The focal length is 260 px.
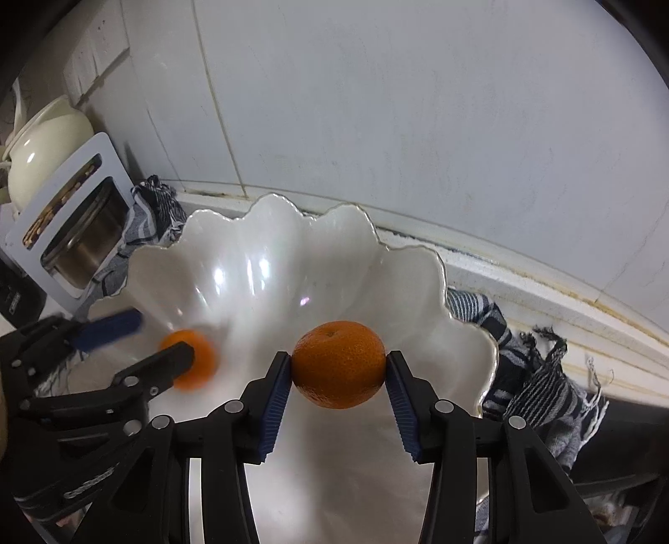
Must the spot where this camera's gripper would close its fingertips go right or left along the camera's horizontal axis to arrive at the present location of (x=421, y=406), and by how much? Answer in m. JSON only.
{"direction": "right", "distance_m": 0.026}

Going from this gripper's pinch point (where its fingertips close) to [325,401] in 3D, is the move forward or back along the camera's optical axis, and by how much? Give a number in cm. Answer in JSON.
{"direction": "back", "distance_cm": 2.5}

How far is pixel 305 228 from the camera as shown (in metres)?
0.183

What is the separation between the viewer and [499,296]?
178mm

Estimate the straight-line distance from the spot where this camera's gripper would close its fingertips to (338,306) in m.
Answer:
0.061

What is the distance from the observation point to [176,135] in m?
0.186

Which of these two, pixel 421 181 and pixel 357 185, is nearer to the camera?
pixel 421 181

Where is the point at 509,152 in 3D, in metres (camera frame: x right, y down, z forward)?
(0.095, -0.075, 0.105)

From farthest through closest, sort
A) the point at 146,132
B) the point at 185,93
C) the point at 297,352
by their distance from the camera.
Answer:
the point at 146,132
the point at 185,93
the point at 297,352

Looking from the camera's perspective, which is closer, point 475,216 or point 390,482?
point 390,482

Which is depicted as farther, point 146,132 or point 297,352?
point 146,132

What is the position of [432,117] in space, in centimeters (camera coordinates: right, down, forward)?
(5.1, -9.3, 11.2)

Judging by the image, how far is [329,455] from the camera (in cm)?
13.9

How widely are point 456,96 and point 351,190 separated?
4.03 inches

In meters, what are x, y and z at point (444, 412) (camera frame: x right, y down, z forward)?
(0.033, 0.039, 0.069)

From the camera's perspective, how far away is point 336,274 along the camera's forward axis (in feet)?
0.604

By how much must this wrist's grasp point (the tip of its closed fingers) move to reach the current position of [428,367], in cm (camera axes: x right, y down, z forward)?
(5.3, 1.1, 1.3)

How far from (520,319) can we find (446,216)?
11.2 centimetres

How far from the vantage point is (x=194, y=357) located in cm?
15.1

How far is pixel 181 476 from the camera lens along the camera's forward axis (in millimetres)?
48

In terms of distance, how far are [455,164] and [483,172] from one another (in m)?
0.018

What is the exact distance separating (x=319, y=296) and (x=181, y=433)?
0.139m

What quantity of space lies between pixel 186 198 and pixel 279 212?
15.8 cm

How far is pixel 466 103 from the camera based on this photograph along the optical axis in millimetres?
96

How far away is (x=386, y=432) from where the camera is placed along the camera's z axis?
0.140 meters

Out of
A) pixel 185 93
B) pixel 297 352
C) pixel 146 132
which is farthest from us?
pixel 146 132
